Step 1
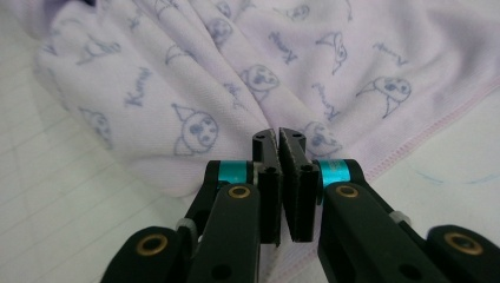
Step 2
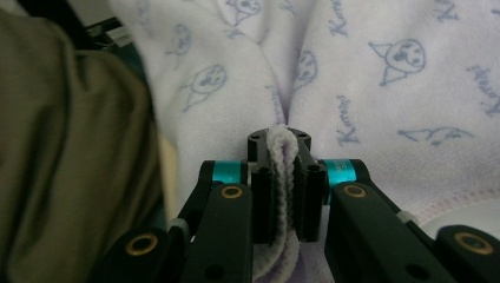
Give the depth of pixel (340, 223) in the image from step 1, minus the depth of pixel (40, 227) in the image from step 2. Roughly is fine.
-0.12 meters

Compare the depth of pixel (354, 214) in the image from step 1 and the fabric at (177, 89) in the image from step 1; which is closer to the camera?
pixel (354, 214) in the image from step 1

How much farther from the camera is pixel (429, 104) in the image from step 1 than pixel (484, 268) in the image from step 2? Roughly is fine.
0.11 meters

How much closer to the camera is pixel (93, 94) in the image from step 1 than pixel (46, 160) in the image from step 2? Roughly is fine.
0.06 meters

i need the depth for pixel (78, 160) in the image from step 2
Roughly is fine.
around 0.20 meters

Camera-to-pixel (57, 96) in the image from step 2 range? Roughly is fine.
around 0.22 meters

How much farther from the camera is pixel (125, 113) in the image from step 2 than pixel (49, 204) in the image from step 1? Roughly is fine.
0.08 meters

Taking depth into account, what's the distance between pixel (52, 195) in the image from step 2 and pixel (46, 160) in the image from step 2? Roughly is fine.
around 0.03 meters

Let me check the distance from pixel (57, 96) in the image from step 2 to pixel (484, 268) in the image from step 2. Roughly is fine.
around 0.27 meters

